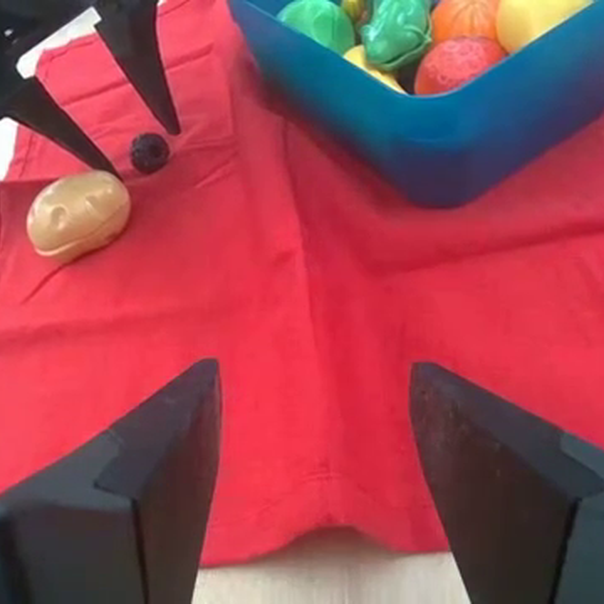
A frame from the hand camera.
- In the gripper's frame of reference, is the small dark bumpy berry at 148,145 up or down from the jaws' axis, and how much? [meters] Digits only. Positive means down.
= -0.029
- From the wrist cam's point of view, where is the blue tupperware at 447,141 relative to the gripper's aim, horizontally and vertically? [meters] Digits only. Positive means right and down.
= [0.057, -0.040]
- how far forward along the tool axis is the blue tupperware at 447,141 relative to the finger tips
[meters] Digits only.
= 0.120
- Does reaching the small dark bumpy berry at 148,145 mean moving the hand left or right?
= left
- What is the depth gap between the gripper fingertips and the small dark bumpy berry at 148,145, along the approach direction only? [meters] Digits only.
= 0.241
